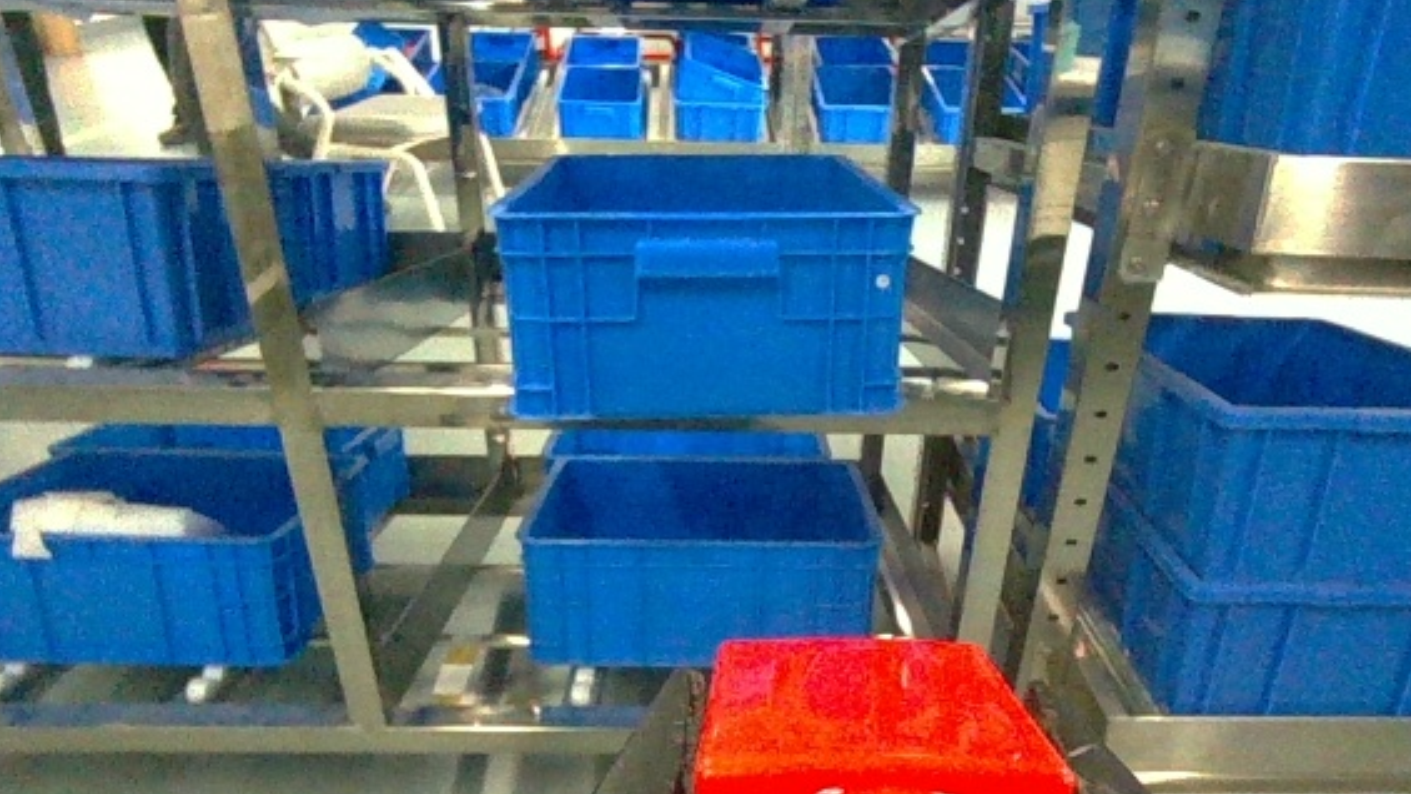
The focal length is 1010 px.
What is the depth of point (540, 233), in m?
0.74
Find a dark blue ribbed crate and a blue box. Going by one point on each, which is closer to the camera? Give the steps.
Dark blue ribbed crate: pixel (76, 255), depth ≈ 90.4 cm
Blue box: pixel (658, 560), depth ≈ 115.8 cm
Depths: 90.4 < 115.8
Closer to the camera: dark blue ribbed crate
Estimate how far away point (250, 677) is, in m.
1.32
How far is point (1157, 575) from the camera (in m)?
1.05
